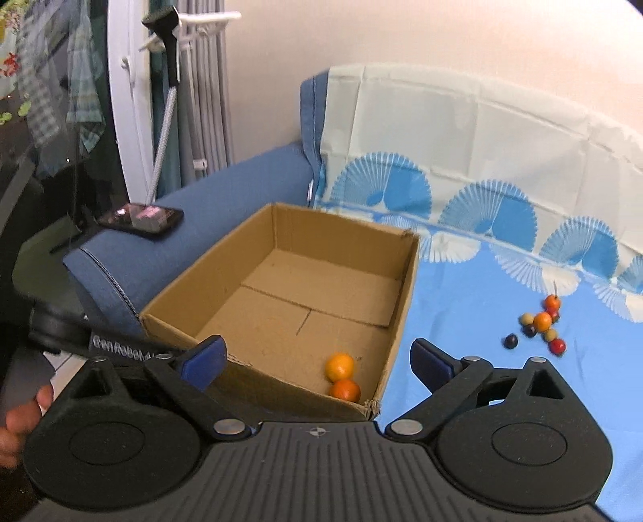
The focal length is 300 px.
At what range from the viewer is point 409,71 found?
612mm

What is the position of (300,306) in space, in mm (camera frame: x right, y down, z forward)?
(-29, 59, 478)

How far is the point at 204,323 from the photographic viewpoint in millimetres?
426

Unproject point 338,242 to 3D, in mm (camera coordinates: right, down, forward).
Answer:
(36, -49, 544)

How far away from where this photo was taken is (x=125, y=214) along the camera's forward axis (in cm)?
42.7

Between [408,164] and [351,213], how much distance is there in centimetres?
20.1

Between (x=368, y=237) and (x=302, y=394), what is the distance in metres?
0.33

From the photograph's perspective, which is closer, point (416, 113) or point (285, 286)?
point (285, 286)

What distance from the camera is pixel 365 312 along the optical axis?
46.8cm

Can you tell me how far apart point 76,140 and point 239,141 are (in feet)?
2.84

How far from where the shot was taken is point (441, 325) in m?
0.48

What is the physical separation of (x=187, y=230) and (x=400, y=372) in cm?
38.9

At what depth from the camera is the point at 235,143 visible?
1.11 meters

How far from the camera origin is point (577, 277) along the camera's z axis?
55.8 cm

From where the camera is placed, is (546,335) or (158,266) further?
(546,335)

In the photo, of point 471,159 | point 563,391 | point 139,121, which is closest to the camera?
point 563,391

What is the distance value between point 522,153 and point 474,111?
0.508 feet

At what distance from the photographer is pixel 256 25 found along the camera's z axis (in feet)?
2.61

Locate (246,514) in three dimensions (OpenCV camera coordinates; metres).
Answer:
(-0.011, 0.037, 0.034)

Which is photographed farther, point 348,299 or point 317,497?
point 348,299

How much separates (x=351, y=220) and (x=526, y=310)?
0.39 m

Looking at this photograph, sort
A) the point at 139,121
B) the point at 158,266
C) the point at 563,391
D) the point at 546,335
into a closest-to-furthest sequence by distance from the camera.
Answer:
1. the point at 563,391
2. the point at 158,266
3. the point at 546,335
4. the point at 139,121

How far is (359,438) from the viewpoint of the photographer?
54 millimetres
